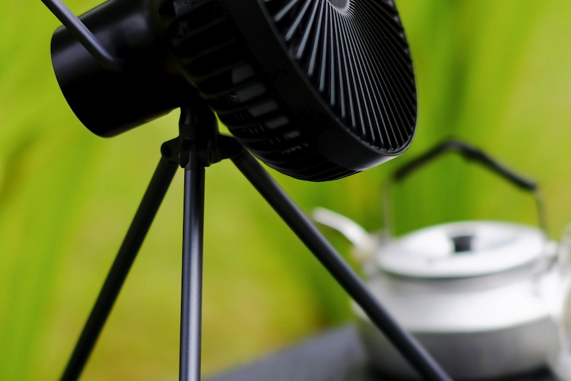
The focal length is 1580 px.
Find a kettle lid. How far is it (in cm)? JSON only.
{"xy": [462, 249], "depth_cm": 82.0}
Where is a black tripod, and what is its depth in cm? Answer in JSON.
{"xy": [193, 165], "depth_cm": 64.9}
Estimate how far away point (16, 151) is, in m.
0.982
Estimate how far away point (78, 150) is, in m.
1.014
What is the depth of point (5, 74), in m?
0.970
